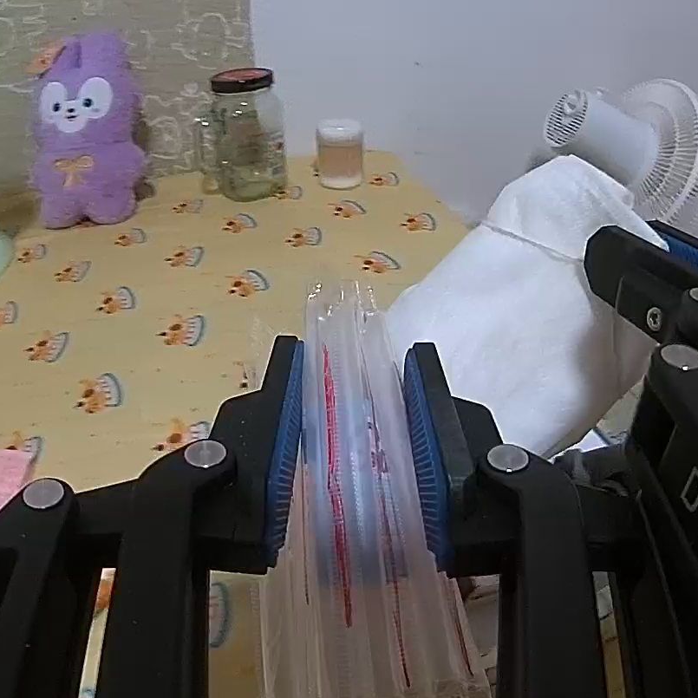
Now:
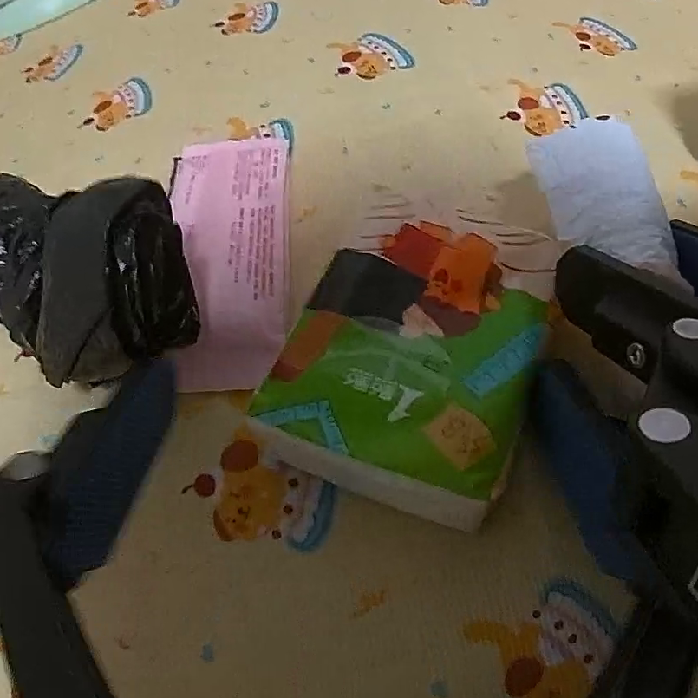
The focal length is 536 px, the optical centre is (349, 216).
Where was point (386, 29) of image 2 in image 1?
[119, 370]
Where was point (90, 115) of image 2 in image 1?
out of view
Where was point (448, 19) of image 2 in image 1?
[161, 360]
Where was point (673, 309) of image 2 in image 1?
on the gripper
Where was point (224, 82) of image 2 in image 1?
[19, 402]
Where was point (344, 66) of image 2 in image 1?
[81, 401]
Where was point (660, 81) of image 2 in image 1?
hidden
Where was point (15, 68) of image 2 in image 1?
out of view
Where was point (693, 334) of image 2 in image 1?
on the gripper
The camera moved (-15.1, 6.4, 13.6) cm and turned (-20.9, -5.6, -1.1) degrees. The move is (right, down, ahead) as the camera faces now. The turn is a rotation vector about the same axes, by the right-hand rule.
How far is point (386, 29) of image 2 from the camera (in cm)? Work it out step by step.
Same point in image 1: (119, 370)
Lens distortion: too large to triangulate
Depth ≈ 25.0 cm
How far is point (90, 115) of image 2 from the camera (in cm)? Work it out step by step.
Same point in image 1: out of view, so can't triangulate
Depth ≈ 22.3 cm
